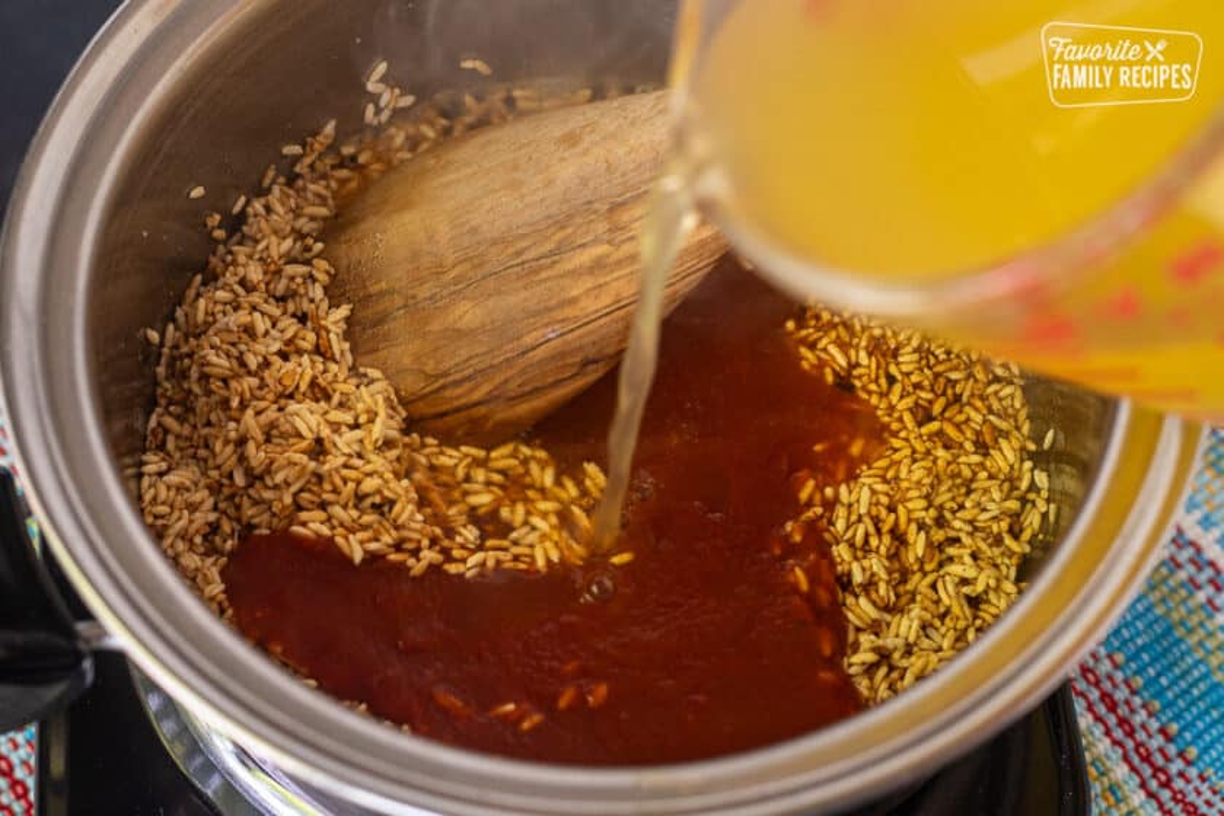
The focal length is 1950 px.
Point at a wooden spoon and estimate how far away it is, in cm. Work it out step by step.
Pixel: (509, 264)
Edges: (375, 366), (666, 130)
Size in pixels = √((666 - 375)² + (366 - 130)²) = 375 px
True size ≈ 7.0 cm
Distance = focal length × true size / size in pixels = 1950 × 7.0 / 375 = 36.4 cm
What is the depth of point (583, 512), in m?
0.360
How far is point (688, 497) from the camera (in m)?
0.353
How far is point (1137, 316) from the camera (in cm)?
26.3
